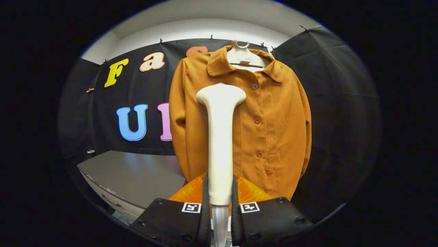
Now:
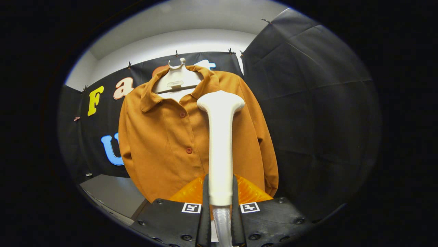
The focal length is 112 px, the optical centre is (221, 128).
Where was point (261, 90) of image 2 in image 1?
hidden
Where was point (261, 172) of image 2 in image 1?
[304, 150]
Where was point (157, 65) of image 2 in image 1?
[192, 45]
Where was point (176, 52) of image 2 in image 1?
[211, 36]
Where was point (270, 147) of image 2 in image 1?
[310, 131]
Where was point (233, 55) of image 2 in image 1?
[265, 49]
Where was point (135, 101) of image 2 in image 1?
[197, 65]
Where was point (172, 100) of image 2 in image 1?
[248, 72]
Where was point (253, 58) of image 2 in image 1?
[285, 55]
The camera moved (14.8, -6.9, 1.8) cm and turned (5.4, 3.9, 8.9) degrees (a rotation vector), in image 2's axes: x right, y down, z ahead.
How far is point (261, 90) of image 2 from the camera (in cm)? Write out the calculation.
In image 1: hidden, so can't triangulate
Estimated depth ~ 83.9 cm
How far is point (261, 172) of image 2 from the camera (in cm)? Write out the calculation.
In image 1: (304, 150)
Lens distortion: too large to triangulate
Estimated depth ~ 27.7 cm
